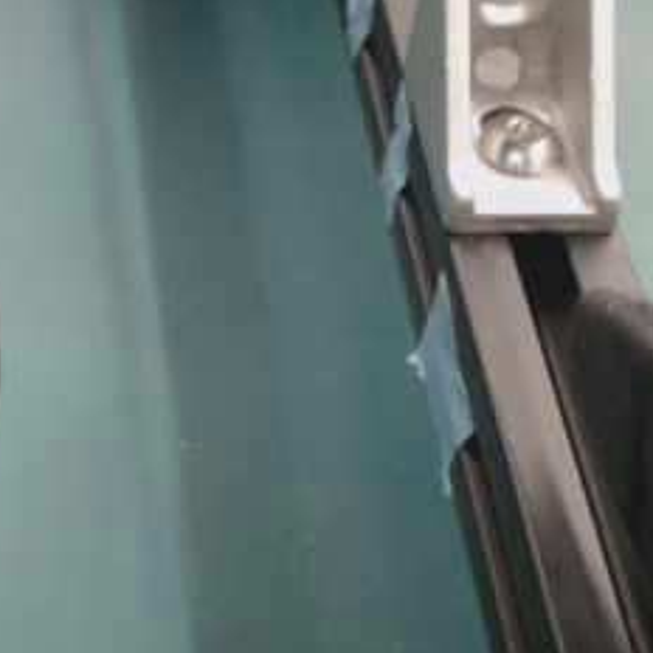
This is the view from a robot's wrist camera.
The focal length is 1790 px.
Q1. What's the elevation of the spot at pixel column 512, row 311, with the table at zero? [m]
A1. Its height is 0.035 m.

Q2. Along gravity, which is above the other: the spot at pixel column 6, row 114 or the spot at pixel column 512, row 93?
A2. The spot at pixel column 512, row 93 is higher.

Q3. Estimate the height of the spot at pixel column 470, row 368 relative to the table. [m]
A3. Its height is 0.031 m.

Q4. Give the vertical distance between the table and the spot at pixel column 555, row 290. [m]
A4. Its height is 0.034 m.

